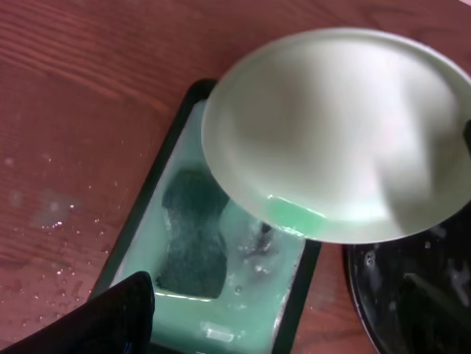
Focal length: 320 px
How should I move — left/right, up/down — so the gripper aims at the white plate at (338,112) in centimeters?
right by 4.0 cm, up by 2.0 cm

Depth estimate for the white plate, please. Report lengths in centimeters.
20.1 cm

